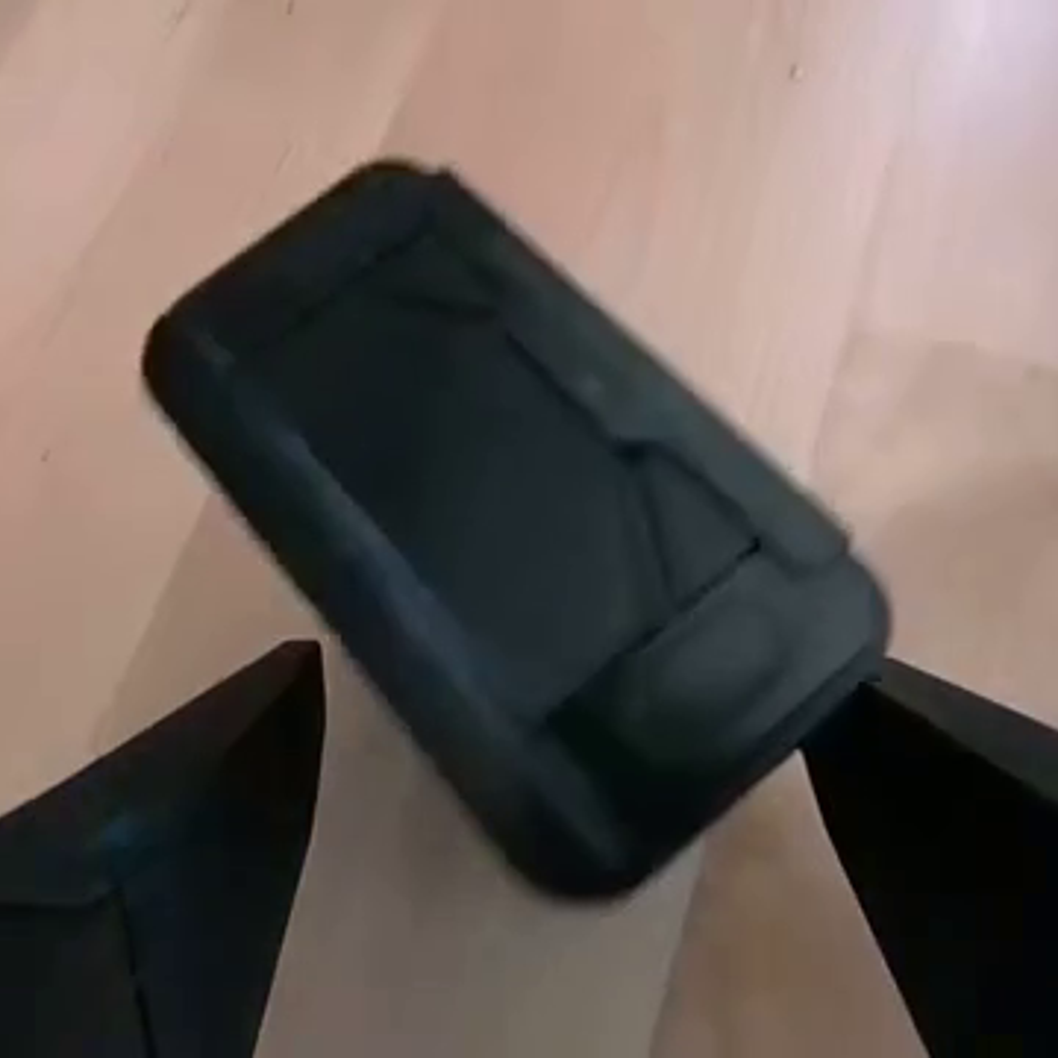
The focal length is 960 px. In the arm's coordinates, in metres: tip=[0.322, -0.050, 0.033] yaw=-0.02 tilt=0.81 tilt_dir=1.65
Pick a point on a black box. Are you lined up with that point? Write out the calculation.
Black box: at (518, 636)
Spot straight below the gripper: (546, 689)
Error right in the picture ≈ -0.002 m
Error up in the picture ≈ -0.008 m (measured parallel to the ground, though from here the point appears above the landing spot)
Picture right, in the arm's axes = (cos(yaw), sin(yaw)) = (cos(-0.02), sin(-0.02)) = (1.000, -0.020)
Picture up, in the arm's axes = (-sin(yaw), cos(yaw)) = (0.020, 1.000)
Move = error right * picture right + error up * picture up = -0.002 * (1.000, -0.020) + (-0.008) * (0.020, 1.000) = (-0.002, -0.008) m
New position = tip + move = (0.322, -0.050) + (-0.002, -0.008) = (0.320, -0.058) m
Length of the move = sqrt((-0.002)^2 + (-0.008)^2) = 0.008 m
Lined up (within 0.02 m)? 0.008 < 0.02, so yes
